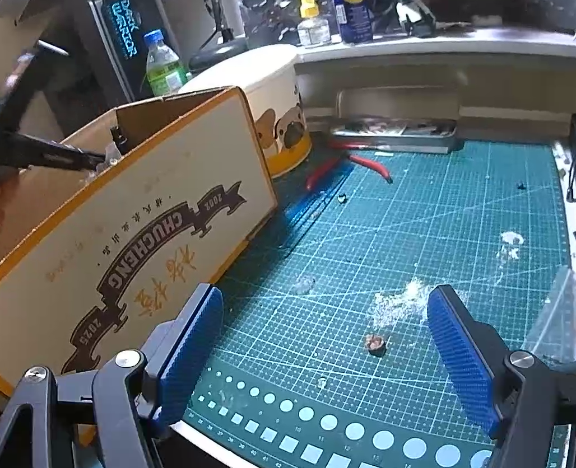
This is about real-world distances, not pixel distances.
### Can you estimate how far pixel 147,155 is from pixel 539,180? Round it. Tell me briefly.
It's about 39 centimetres.

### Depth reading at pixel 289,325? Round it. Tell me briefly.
Roughly 27 centimetres from the viewpoint.

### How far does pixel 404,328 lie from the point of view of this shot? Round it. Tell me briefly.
Pixel 404,328 sits about 24 centimetres away.

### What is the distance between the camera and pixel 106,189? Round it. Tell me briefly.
That's 22 centimetres.

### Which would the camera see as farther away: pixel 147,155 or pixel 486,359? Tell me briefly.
I think pixel 147,155.

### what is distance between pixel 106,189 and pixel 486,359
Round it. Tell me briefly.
roughly 24 centimetres

